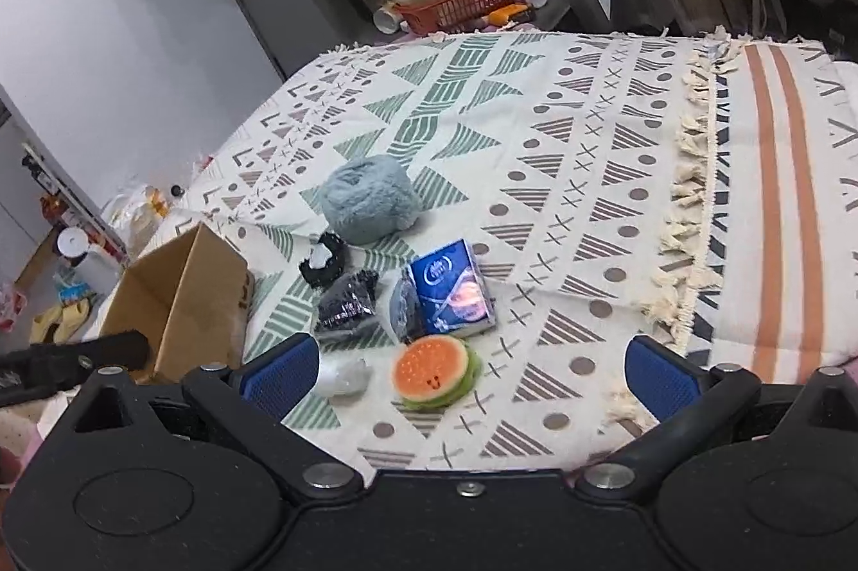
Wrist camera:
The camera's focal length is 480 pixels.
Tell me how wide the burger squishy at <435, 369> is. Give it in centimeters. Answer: 6.4 centimeters
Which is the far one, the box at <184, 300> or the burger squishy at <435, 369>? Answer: the box
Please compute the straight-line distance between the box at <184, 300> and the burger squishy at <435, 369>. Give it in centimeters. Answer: 24.3 centimeters
